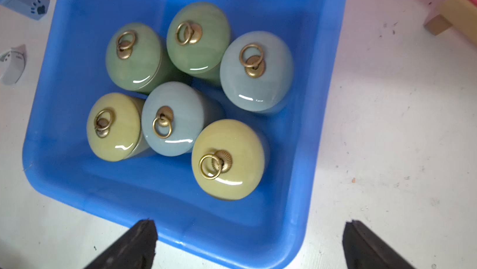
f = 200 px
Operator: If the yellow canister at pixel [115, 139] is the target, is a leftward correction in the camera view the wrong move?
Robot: no
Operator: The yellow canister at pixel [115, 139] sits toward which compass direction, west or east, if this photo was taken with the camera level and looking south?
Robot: east
